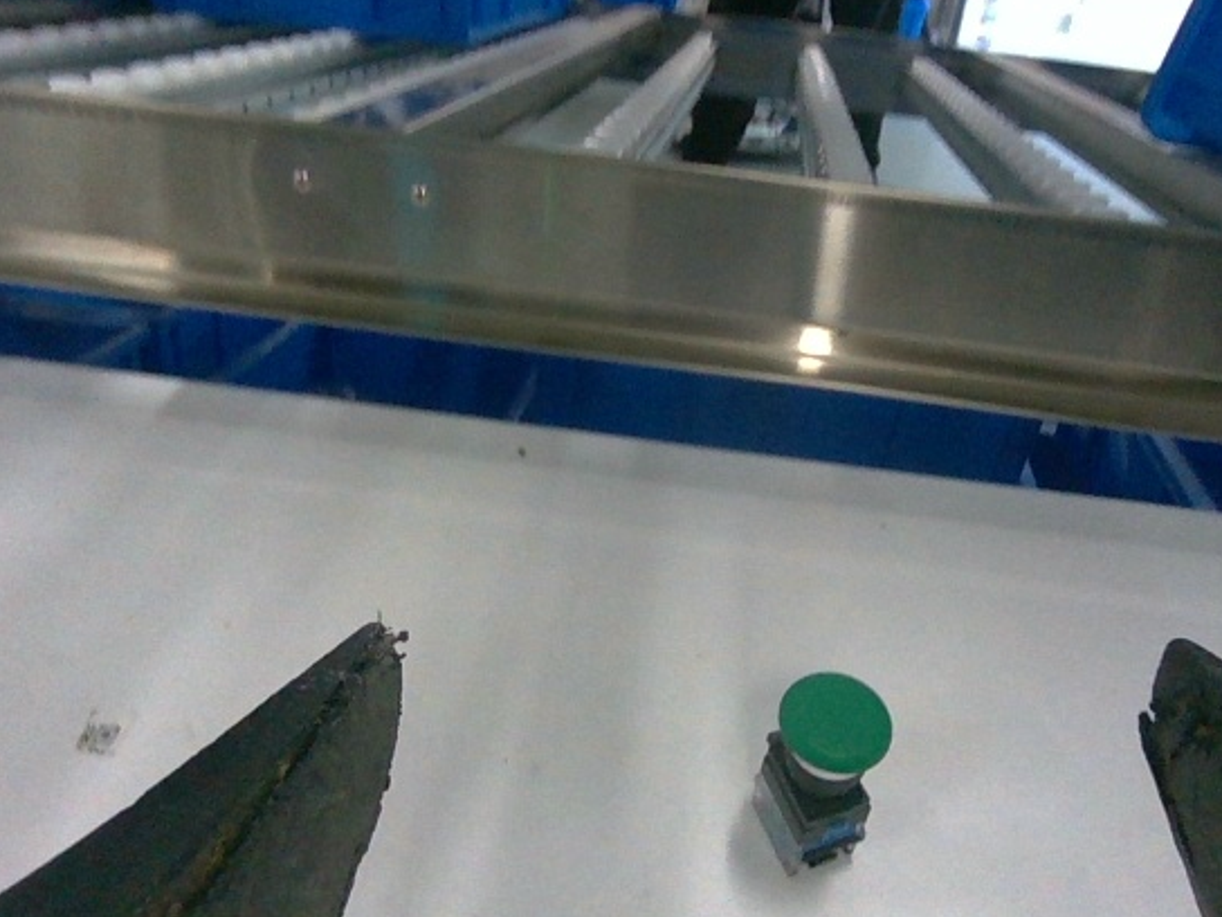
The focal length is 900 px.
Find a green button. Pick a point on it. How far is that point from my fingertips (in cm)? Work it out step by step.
Where the fingertips would meet: pixel (770, 659), depth ≈ 10.1 cm
Green button: pixel (836, 722), depth ≈ 30.0 cm
Forward = object depth - fingertip depth = 30.0 - 10.1 = 19.9 cm
Right of the fingertips ≈ 4.0 cm
Down from the fingertips ≈ 6.6 cm
Straight-line distance = √(forward² + right² + down²) = √(19.9² + 4.0² + 6.6²) = 21.3 cm
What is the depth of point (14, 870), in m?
0.310
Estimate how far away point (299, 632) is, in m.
0.399
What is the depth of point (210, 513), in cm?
45.0
